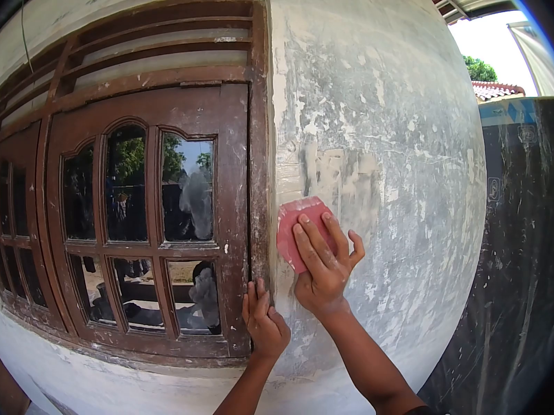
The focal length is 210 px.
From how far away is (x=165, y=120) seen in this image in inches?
13.32

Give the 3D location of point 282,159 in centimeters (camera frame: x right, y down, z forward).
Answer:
(0.9, -8.3, 35.9)

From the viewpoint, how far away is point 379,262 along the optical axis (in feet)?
1.404

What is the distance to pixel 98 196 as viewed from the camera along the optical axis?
1.043 ft

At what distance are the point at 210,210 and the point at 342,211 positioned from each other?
0.249m

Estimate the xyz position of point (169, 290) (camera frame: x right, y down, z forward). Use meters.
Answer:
(-0.221, 0.174, 0.377)

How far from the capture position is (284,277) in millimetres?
380

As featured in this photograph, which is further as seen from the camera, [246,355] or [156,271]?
[246,355]

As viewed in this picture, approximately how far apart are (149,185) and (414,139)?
0.600 metres

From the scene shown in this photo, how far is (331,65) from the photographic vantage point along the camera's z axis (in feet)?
1.181

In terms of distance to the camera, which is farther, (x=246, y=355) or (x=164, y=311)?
(x=246, y=355)

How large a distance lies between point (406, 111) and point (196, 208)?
530 millimetres

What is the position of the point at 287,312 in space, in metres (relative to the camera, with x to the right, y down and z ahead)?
(0.023, 0.211, 0.389)

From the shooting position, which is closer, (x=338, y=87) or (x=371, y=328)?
(x=338, y=87)

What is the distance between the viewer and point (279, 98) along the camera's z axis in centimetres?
34.4

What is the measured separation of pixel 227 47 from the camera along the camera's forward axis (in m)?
0.353

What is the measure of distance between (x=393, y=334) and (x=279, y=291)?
41.9cm

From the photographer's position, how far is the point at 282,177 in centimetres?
36.0

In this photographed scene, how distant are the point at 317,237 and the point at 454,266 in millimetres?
635

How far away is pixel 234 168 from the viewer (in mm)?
377

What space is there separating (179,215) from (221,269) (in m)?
0.131
